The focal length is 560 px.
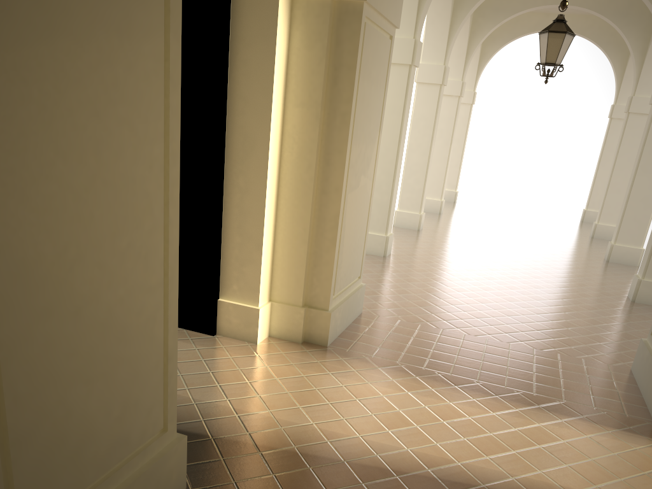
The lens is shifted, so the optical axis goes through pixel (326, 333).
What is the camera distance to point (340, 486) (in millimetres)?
4086

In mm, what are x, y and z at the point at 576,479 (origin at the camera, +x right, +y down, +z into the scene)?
(2025, 1177, 4506)

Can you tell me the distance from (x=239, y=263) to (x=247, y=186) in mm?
854

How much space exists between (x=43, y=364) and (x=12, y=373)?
0.54 ft

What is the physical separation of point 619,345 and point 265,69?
5.88 metres

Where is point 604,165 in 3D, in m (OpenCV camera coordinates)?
(9.80, -5.92, 19.62)

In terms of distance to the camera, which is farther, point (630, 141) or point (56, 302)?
point (630, 141)

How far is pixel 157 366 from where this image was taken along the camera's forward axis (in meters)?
3.30

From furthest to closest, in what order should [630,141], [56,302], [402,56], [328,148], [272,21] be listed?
1. [630,141]
2. [402,56]
3. [328,148]
4. [272,21]
5. [56,302]

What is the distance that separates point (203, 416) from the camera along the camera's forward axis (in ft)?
15.8

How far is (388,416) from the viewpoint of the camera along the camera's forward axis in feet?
16.9

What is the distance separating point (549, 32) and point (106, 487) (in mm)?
8049

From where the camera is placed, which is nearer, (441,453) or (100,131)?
(100,131)

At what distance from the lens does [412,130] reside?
14.1 m

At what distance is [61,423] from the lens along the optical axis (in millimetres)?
2626

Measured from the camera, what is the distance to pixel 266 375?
566cm

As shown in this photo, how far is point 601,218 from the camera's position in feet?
54.9

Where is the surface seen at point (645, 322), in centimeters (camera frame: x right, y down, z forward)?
(512, -18, 895)

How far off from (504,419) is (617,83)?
59.8 ft

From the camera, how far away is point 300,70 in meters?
5.64

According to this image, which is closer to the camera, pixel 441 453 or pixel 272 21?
pixel 441 453

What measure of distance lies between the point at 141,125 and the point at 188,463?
2450 millimetres

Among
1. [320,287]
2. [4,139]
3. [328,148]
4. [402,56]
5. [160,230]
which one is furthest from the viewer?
[402,56]
